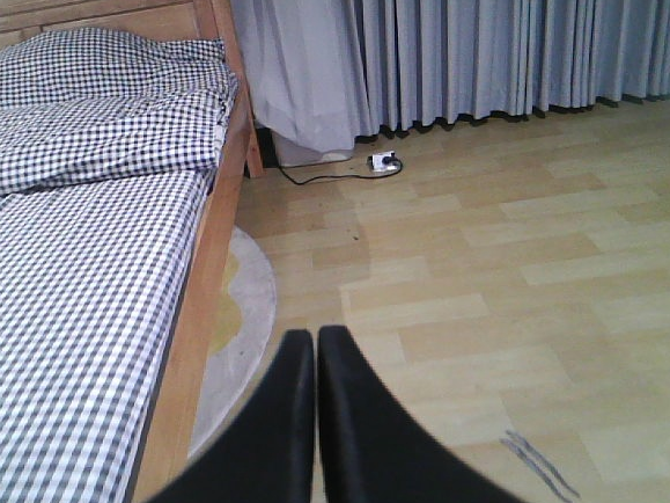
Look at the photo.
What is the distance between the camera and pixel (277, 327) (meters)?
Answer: It's 1.58 m away.
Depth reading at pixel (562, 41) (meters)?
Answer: 2.45 m.
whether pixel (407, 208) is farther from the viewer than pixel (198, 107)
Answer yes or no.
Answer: yes
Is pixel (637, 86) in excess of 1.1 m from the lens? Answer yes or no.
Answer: yes
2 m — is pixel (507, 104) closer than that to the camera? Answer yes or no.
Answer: no
